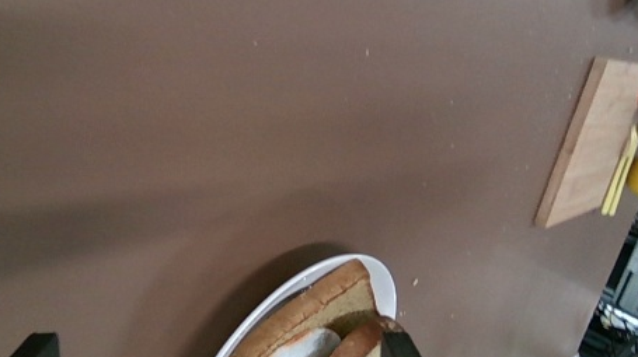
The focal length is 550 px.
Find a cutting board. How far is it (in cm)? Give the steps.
Position in the image: (607, 111)
Edges: (574, 216), (632, 63)
Apparent size = √((632 - 574)² + (216 - 63)²) = 164 px
True size ≈ 23.5 cm
Distance from the camera = focal length · true size / apparent size = 550 · 23.5 / 164 = 78.8 cm
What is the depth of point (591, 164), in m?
0.775
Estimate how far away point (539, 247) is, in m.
0.802
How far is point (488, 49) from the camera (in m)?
0.489
